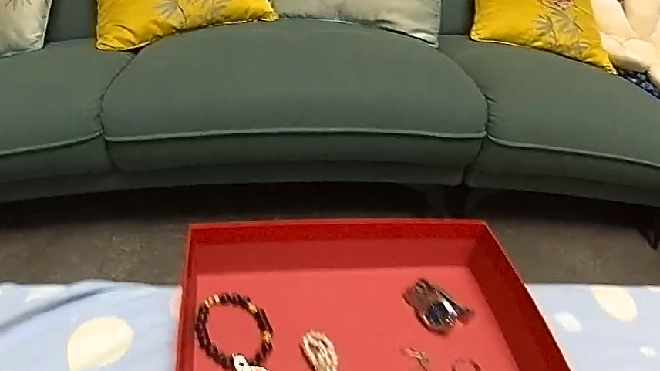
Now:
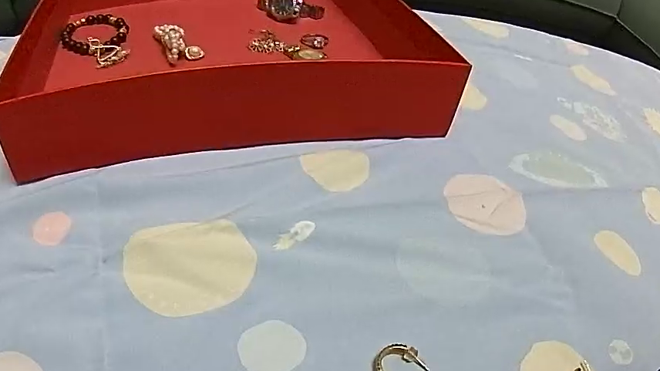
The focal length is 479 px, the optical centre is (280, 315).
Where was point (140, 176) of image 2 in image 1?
out of view
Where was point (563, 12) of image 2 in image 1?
[656, 179]
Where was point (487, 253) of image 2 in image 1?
out of view
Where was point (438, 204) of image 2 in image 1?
out of view
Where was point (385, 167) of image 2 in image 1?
out of view
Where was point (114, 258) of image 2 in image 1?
out of view
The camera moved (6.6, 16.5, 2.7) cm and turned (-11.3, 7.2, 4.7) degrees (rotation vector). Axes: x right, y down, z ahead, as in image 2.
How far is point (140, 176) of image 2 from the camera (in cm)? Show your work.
Match in image 1: out of view, so can't triangulate
Estimated depth: about 21.5 cm
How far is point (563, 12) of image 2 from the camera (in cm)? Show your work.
Match in image 1: (656, 179)
Lens distortion: too large to triangulate
Estimated depth: about 80.0 cm
